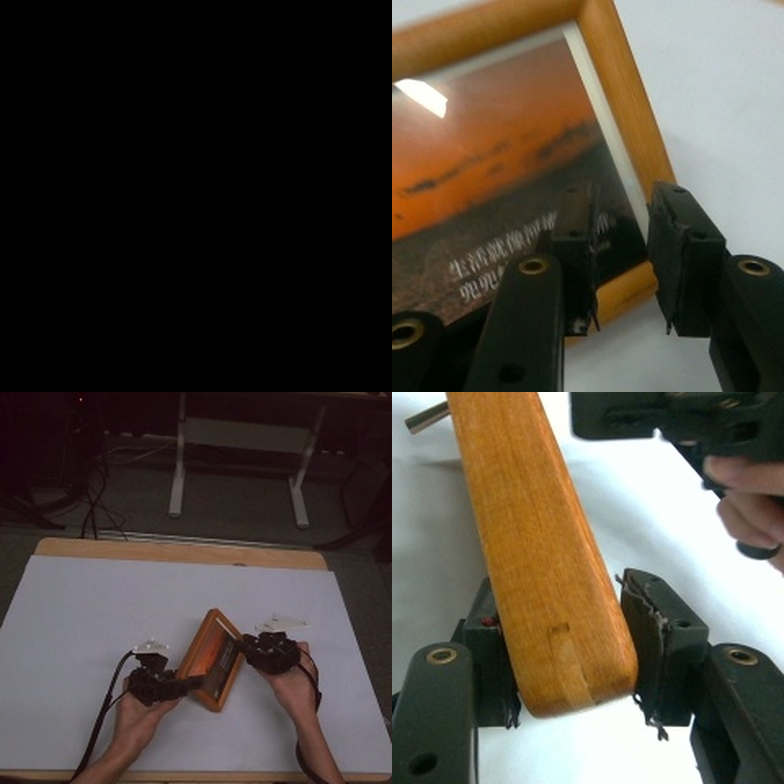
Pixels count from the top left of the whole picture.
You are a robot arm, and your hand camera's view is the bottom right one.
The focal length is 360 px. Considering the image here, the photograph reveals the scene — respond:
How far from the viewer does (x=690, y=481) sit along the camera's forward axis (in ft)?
1.348

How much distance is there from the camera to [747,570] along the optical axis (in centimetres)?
37.7

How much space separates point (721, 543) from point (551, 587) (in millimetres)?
326

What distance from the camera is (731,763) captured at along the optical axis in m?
0.072

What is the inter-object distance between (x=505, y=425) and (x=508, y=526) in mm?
31

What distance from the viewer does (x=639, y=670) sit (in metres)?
0.091

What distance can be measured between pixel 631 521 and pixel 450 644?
0.762ft

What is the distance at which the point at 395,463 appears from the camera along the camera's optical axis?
17.0cm

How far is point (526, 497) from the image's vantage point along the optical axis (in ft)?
0.288

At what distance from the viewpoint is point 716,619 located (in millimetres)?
291

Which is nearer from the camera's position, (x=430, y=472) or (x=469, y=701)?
(x=469, y=701)

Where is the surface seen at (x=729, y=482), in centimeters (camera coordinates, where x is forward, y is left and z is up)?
(17.5, -6.4, 4.9)

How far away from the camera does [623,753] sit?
0.559 feet

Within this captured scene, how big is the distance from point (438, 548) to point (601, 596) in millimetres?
113

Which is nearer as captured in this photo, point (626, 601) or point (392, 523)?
point (626, 601)

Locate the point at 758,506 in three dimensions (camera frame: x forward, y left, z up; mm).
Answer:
(200, -88, 43)

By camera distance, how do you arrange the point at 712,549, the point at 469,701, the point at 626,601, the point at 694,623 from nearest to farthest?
the point at 469,701, the point at 694,623, the point at 626,601, the point at 712,549
